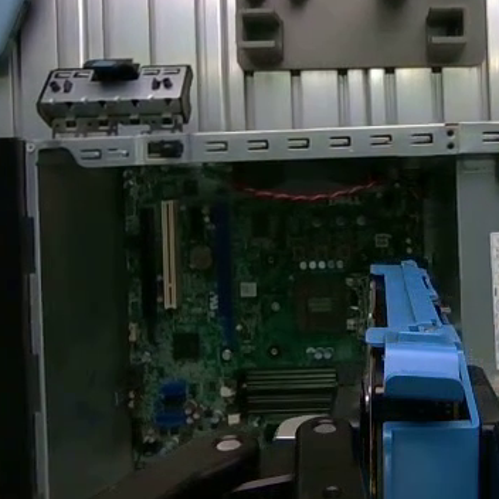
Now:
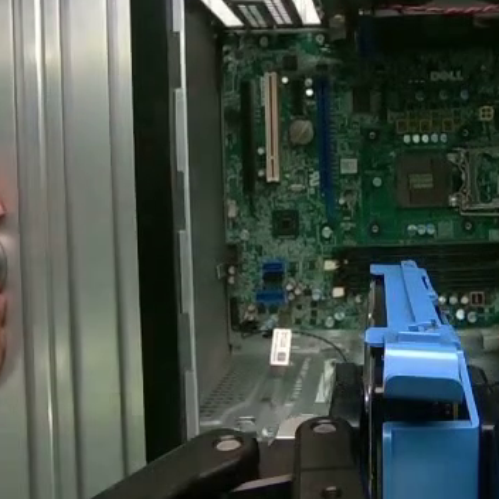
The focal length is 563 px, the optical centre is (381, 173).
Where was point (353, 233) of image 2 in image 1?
[253, 355]
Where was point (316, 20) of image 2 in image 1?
hidden
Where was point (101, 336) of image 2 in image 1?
hidden
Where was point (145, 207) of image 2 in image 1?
out of view
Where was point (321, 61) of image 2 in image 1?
[221, 185]
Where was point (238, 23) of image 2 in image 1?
hidden
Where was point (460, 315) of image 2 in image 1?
hidden
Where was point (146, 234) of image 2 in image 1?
[0, 419]
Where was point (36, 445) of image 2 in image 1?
out of view
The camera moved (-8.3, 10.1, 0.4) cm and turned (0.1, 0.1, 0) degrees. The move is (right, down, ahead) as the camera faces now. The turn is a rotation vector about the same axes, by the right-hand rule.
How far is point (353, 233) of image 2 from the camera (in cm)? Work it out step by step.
Match in image 1: (253, 355)
Lens distortion: small
Corrected for the turn = (253, 355) rotated by (-0.1, -0.1, 0) degrees = (252, 356)
Shift in y = 356 - 233 = 123 px
Pixels from centre = 356 - 173 = 183 px
Depth = (focal length * move down - pixels from centre * move ahead) / shift = (563 * 10.1 - 183 * 0.4) / 123 = (5686.3 - 73.2) / 123 = 5613.1 / 123 = 45.6 cm
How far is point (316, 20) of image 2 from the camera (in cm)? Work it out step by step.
Match in image 1: hidden, so can't triangulate
Depth ≈ 43.4 cm
